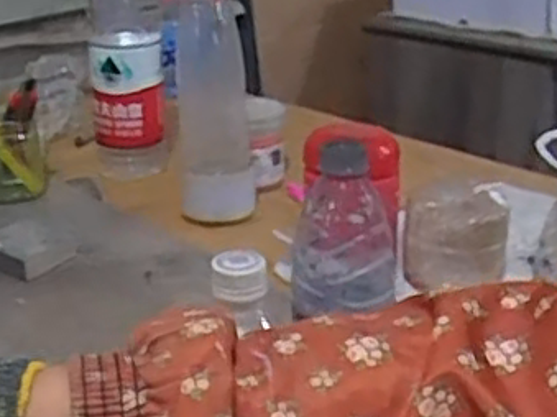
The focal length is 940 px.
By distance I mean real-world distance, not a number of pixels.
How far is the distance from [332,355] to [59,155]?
0.909m

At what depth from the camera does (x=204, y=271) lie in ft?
2.882

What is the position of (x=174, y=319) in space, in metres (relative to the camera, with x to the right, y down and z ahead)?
(-0.039, 0.042, 0.355)

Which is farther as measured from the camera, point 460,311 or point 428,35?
point 428,35

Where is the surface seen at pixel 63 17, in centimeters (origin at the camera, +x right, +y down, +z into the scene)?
(-35.2, -31.5, 150.4)

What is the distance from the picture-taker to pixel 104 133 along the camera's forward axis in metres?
1.097

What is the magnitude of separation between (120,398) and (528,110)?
1.363m

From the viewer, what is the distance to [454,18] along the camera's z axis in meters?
1.674

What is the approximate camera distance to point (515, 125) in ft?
5.255

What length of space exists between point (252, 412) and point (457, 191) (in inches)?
22.59

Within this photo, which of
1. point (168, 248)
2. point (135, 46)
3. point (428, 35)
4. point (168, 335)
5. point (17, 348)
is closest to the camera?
point (168, 335)

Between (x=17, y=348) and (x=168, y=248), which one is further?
(x=168, y=248)

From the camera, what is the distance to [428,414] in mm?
326

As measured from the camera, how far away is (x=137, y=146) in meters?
1.116

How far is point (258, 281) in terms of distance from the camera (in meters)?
0.509

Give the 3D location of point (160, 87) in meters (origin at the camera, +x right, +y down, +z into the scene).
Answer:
(-0.138, -0.141, 1.085)

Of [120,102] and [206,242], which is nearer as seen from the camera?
[206,242]

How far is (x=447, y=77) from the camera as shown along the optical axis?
1672 mm

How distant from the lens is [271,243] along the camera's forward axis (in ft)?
3.307

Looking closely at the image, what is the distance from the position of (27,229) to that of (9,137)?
0.135m

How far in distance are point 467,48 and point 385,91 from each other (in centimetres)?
15.7

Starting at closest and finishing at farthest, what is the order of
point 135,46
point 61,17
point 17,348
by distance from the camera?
point 17,348
point 135,46
point 61,17

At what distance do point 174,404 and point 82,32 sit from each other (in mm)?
1266
